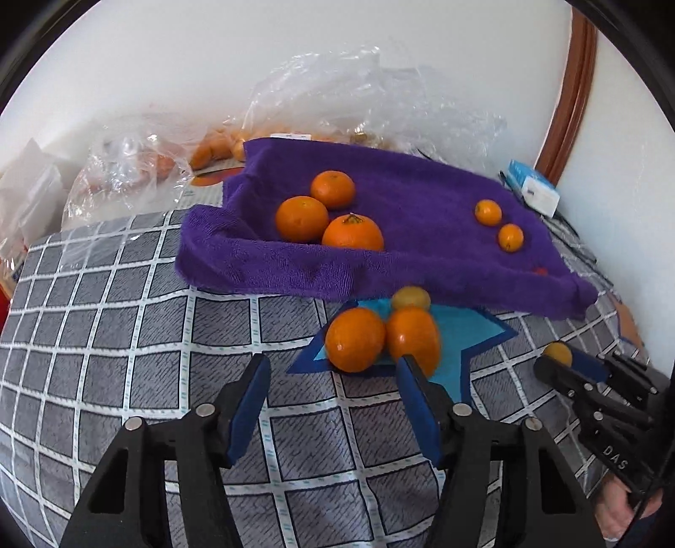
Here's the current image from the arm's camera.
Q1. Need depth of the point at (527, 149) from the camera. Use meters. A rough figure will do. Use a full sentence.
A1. Measured from the camera, the point at (527, 149) is 0.43 m away.

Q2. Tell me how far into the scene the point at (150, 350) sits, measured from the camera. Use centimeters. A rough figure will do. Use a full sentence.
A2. The camera sees the point at (150, 350) at a depth of 12 cm.

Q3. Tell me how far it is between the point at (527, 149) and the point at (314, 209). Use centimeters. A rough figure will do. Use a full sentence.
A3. The distance of the point at (527, 149) from the point at (314, 209) is about 63 cm.

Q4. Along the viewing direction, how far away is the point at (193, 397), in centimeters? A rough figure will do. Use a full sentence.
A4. The depth of the point at (193, 397) is 11 cm.

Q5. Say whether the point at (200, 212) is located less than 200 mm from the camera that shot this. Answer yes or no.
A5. Yes.

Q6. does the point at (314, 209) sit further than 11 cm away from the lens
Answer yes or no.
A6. Yes.

